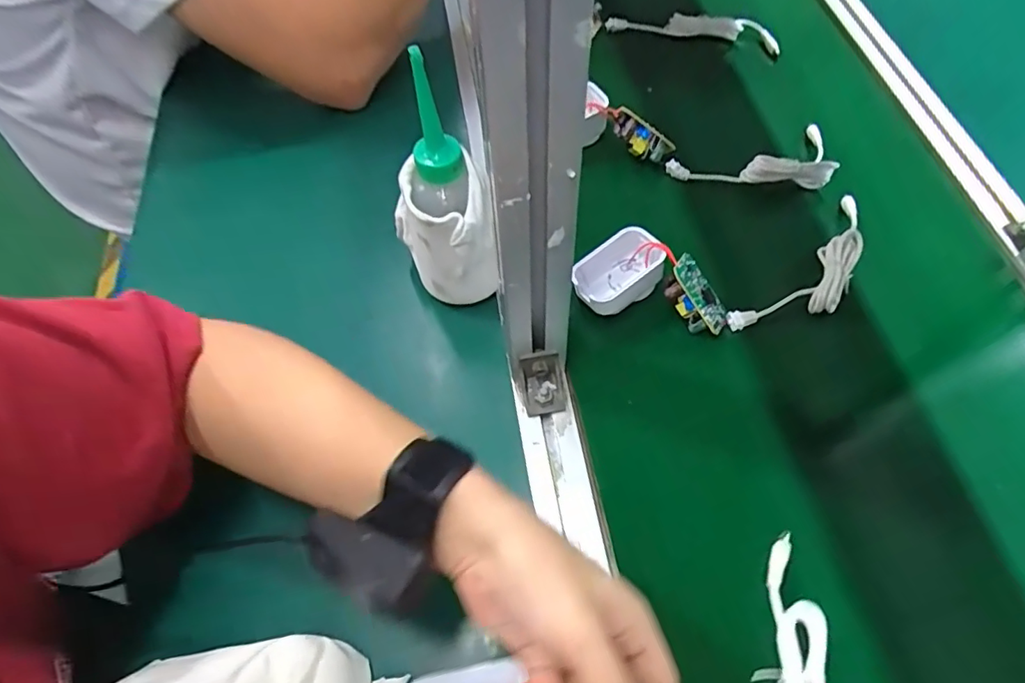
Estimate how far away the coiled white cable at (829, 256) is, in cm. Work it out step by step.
Opposite edges: (856, 202), (730, 330)
True span ≈ 14.8 cm
Span in pixels = √((856 - 730)² + (330 - 202)²) = 180 px
Focal length ≈ 540 px
Distance from the camera = focal length × true span / span in pixels = 540 × 14.8 / 180 = 44.4 cm
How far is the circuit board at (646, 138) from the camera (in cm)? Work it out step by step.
Opposite edges: (608, 110), (667, 159)
True span ≈ 7.0 cm
Span in pixels = √((667 - 608)² + (159 - 110)²) = 77 px
Distance from the camera = focal length × true span / span in pixels = 540 × 7.0 / 77 = 49.1 cm
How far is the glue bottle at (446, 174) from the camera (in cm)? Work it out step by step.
Opposite edges: (408, 47), (472, 305)
True span ≈ 17.9 cm
Span in pixels = √((472 - 408)² + (305 - 47)²) = 266 px
Distance from the camera = focal length × true span / span in pixels = 540 × 17.9 / 266 = 36.3 cm
